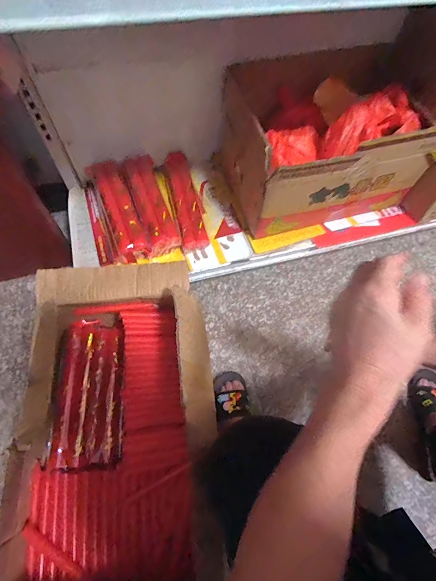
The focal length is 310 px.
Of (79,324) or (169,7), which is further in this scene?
(79,324)

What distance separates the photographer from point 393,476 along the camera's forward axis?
2.351ft

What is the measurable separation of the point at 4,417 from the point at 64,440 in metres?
0.226

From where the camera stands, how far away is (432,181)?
0.769 m

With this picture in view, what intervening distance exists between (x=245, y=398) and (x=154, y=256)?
0.400m

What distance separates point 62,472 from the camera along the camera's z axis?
0.601m

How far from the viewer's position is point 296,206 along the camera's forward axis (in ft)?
2.375

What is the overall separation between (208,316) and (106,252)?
0.306 metres

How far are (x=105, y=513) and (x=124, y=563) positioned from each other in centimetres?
8.7

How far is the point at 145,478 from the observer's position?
23.51 inches

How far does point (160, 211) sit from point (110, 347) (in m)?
0.343

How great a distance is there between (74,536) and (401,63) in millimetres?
1194

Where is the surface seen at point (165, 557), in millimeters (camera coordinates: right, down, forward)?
(-93, 473, 556)

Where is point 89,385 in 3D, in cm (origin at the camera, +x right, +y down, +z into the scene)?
(-27.8, 20.7, 68.2)

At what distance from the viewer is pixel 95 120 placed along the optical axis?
784mm

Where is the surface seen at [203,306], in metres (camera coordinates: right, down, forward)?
(-0.039, 0.045, 0.854)

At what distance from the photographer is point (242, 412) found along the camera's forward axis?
2.273 feet

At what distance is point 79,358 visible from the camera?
0.691m

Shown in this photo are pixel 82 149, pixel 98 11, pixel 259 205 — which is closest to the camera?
pixel 98 11

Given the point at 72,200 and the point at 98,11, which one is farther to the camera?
the point at 72,200

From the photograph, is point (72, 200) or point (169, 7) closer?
point (169, 7)

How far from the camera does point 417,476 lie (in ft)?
2.338

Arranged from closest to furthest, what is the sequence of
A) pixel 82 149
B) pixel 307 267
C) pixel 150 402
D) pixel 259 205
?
pixel 150 402, pixel 259 205, pixel 82 149, pixel 307 267
